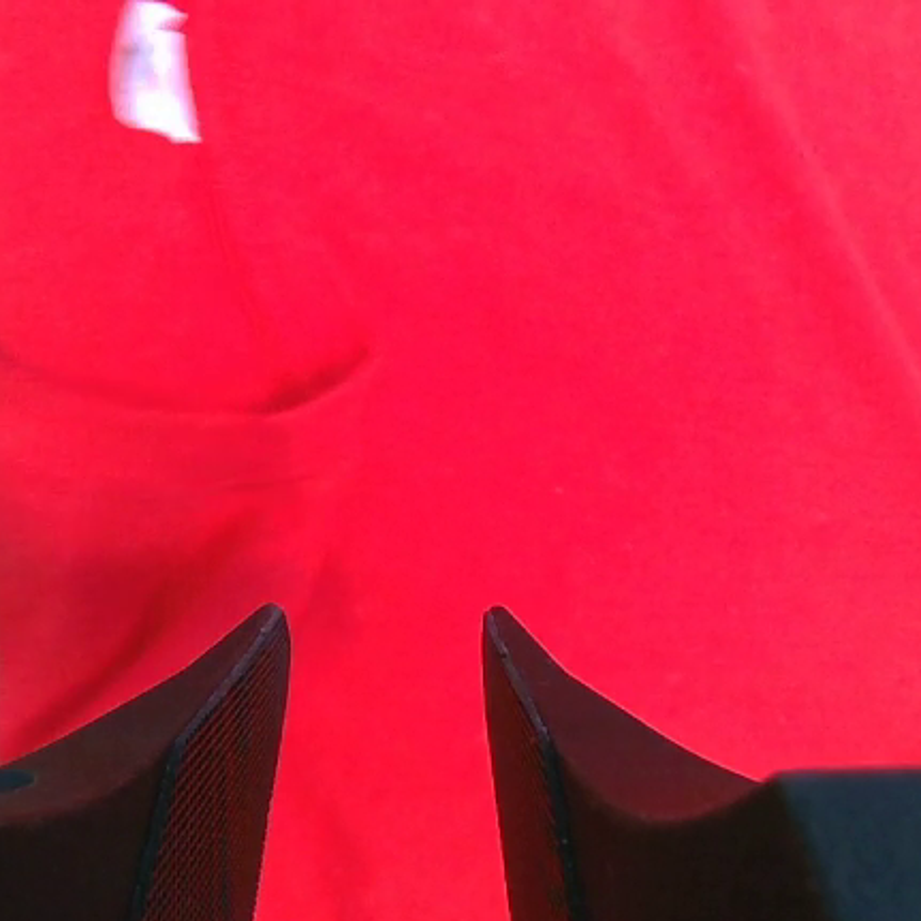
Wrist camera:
1. What's the lateral misalignment of the small white label relative to the jaws, in mm? Leave out the unit. Positive means right.
-56
2. Where does the red t-shirt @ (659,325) sit, left or right, with respect to the gripper?
right
3. Is the red t-shirt still farther away than 200 mm along the line the tool tip is pointing? Return a boolean.
false
